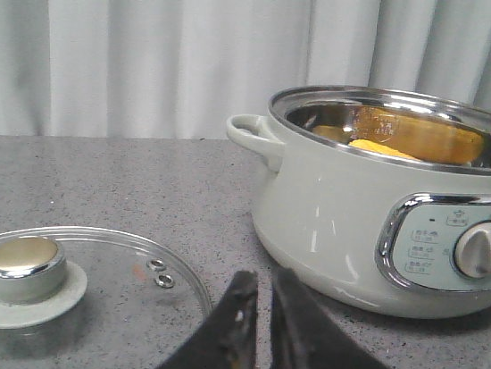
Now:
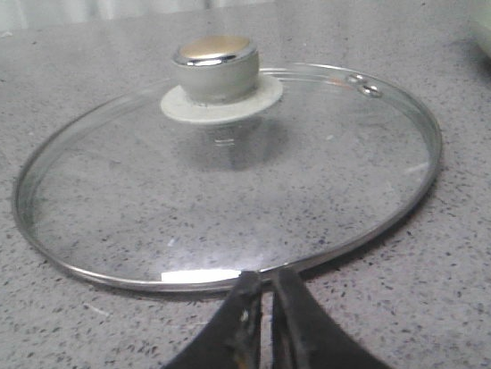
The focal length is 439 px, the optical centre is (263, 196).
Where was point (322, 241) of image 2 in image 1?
out of view
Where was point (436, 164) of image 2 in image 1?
hidden
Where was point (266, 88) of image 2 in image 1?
[72, 283]
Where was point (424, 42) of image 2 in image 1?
[225, 209]
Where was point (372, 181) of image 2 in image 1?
out of view
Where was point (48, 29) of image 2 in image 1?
out of view
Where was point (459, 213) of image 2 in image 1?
out of view
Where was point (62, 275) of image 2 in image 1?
out of view
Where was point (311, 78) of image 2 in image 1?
[125, 241]
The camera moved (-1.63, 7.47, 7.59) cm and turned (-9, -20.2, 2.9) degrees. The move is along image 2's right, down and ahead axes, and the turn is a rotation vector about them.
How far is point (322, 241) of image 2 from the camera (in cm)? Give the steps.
In image 1: out of view, so can't triangulate
Depth by eye ≈ 19.9 cm
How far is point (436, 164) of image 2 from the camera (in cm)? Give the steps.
In image 1: hidden, so can't triangulate
Depth by eye ≈ 22.9 cm
